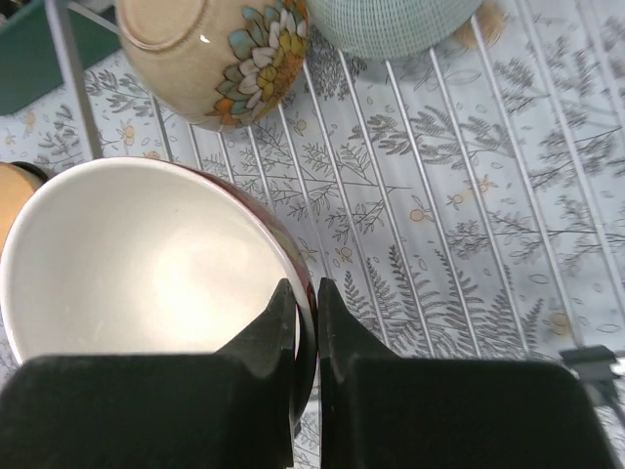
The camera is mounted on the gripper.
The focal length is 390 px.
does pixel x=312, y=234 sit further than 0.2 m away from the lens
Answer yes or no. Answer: Yes
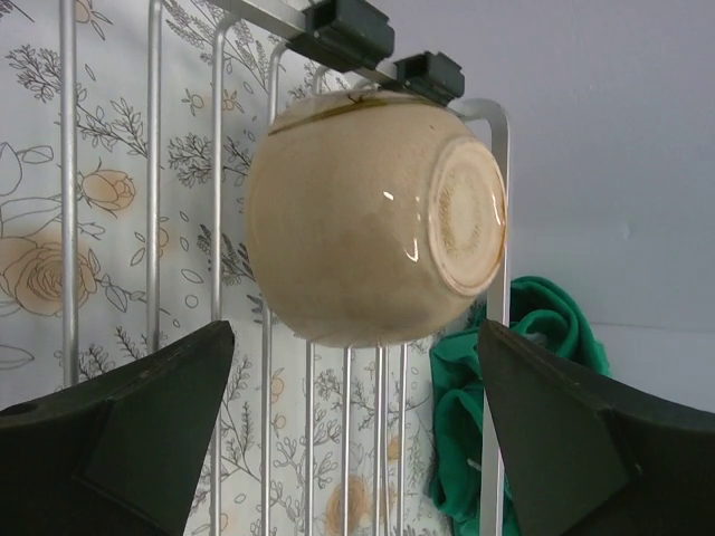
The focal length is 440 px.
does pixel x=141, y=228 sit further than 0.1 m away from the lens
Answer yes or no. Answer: Yes
